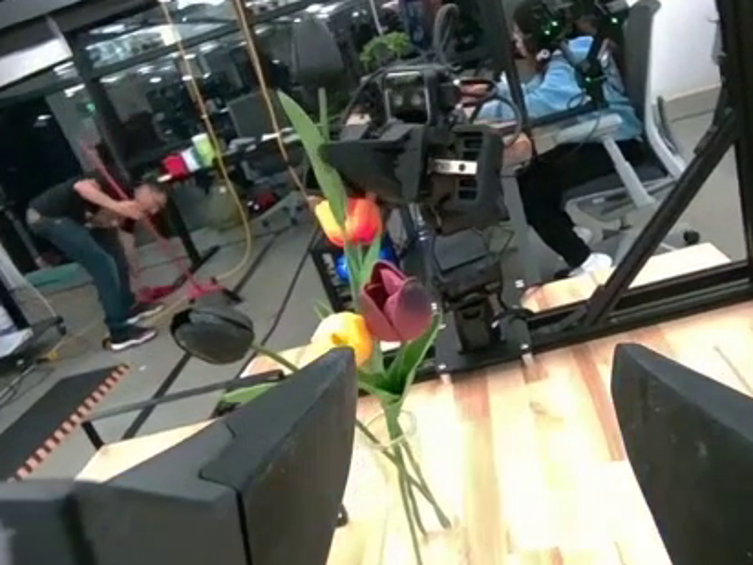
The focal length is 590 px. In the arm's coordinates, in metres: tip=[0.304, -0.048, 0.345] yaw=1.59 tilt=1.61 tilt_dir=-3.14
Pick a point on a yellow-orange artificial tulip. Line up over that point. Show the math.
Yellow-orange artificial tulip: at (340, 326)
Spot straight below the gripper: below the image
Offset right in the image ≈ -0.076 m
Offset up in the image ≈ 0.192 m
Image right, in the arm's axes = (cos(yaw), sin(yaw)) = (cos(1.59), sin(1.59)) = (-0.019, 1.000)
Image up, in the arm's axes = (-sin(yaw), cos(yaw)) = (-1.000, -0.019)
Move = offset right * image right + offset up * image up = -0.076 * (-0.019, 1.000) + 0.192 * (-1.000, -0.019) = (-0.191, -0.080) m
New position = tip + move = (0.304, -0.048) + (-0.191, -0.080) = (0.113, -0.128) m
Length of the move = sqrt((-0.191)^2 + (-0.080)^2) = 0.207 m
Lined up before the move (within 0.02 m)? 0.207 >= 0.02, so no
